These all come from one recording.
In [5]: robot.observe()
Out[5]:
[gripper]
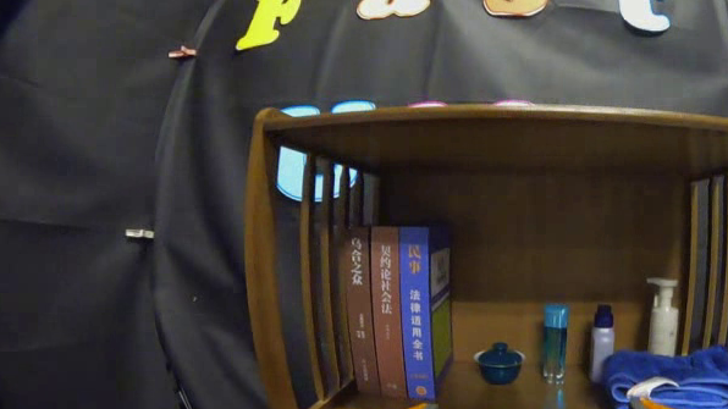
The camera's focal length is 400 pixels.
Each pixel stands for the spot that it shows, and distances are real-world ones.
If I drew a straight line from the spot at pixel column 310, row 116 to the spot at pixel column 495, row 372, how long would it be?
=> Around 17.7in, point to point.
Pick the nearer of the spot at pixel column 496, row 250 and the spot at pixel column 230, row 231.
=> The spot at pixel column 496, row 250, I think.
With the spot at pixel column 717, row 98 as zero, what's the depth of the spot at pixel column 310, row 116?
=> Estimated -16.0in.
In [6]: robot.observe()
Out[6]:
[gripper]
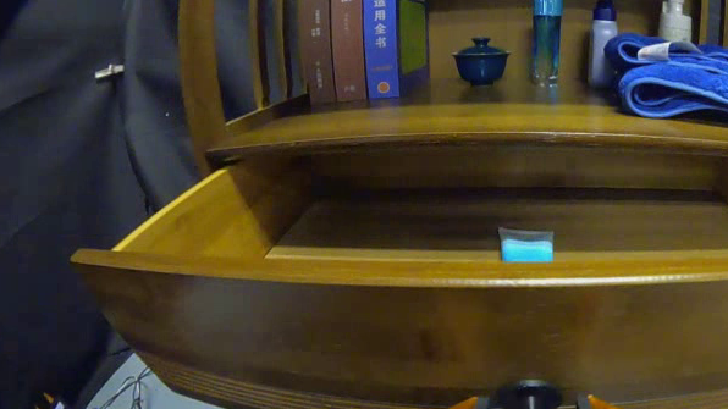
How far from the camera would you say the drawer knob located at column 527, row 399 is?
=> I'd estimate 4.7in.
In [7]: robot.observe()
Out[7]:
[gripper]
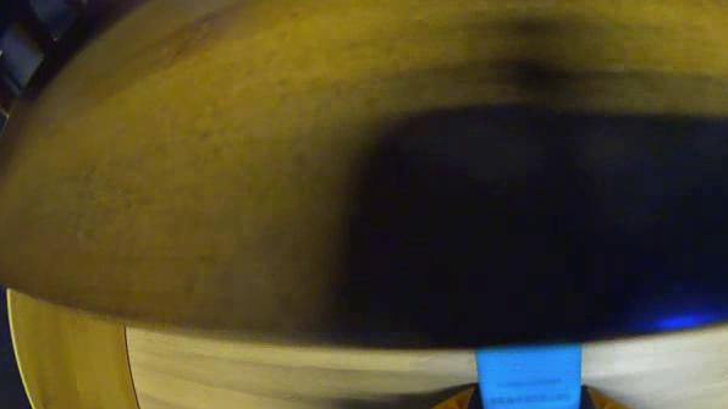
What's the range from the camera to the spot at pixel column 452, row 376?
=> I'd say 5.3in.
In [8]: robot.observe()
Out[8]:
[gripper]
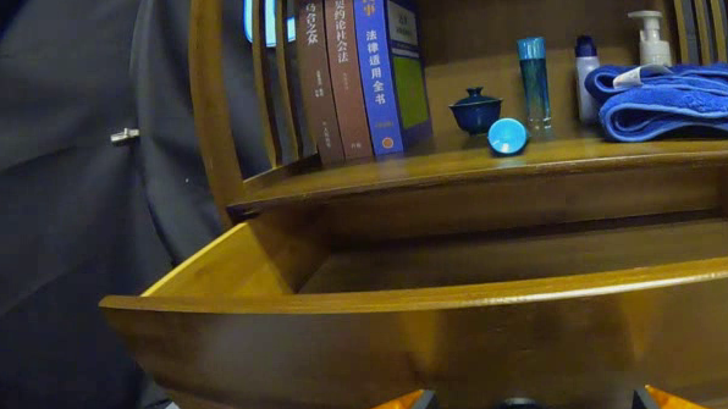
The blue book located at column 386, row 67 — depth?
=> Roughly 18.4in from the viewpoint.
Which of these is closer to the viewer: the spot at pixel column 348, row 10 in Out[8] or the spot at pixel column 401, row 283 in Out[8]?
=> The spot at pixel column 401, row 283 in Out[8], by the look of it.
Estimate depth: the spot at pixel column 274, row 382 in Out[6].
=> Looks like 6.9in.
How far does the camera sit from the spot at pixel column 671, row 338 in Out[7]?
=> Roughly 4.3in from the viewpoint.
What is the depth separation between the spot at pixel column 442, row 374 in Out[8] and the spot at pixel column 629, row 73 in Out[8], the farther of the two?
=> Around 5.1in, I think.
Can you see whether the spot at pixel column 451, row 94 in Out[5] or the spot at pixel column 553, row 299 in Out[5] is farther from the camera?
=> I think the spot at pixel column 451, row 94 in Out[5].
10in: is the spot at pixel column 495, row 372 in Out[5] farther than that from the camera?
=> Yes.
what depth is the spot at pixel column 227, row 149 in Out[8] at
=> 15.1in.
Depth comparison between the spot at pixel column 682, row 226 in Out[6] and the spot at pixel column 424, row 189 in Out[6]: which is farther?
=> The spot at pixel column 424, row 189 in Out[6] is further away.
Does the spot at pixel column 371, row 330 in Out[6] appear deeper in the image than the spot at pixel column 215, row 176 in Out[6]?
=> No.
